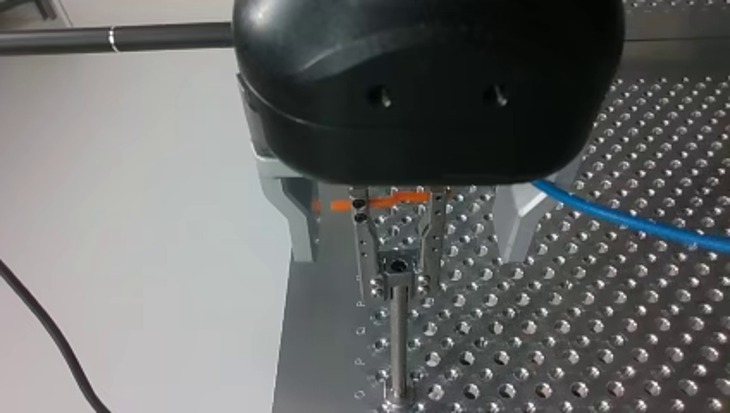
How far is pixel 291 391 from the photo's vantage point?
30.1 cm

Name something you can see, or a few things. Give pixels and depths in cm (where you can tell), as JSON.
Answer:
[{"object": "slim upright metal post", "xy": [396, 343], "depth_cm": 24.6}, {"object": "short orange strand", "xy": [391, 200]}, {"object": "small forked clip", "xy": [396, 264], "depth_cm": 20.8}]

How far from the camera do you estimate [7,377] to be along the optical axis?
0.327 m

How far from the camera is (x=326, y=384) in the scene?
303 mm

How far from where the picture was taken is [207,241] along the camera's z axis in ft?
1.279

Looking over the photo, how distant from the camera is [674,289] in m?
0.334

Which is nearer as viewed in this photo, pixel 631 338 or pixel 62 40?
pixel 631 338

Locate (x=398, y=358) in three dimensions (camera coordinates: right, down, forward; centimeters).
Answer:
(1.4, 6.7, 25.8)

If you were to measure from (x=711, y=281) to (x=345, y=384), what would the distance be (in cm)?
24.2

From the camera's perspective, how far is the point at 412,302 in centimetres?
33.6

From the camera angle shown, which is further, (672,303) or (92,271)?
(92,271)

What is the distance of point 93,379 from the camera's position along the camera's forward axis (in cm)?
31.9

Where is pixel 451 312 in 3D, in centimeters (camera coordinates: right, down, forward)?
(5.1, 5.6, 33.0)

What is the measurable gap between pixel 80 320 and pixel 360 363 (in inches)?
7.53

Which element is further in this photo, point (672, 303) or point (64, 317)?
point (64, 317)

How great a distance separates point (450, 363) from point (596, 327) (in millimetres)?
95

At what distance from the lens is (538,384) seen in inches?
11.71
